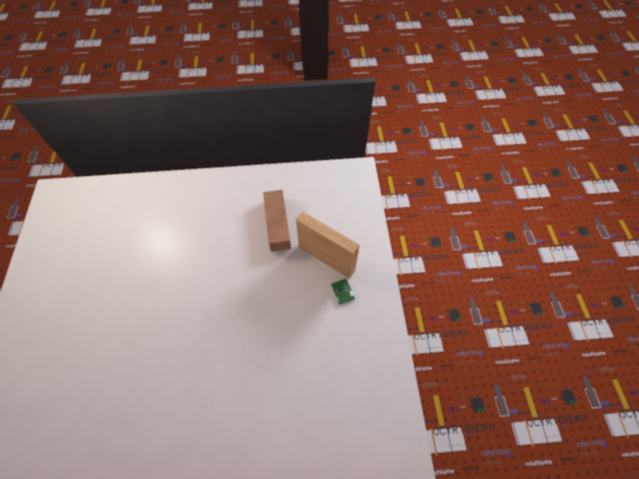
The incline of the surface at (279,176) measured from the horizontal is 0°.
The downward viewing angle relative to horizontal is 61°.
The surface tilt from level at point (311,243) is 90°.
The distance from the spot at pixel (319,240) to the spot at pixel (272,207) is 21.0cm.
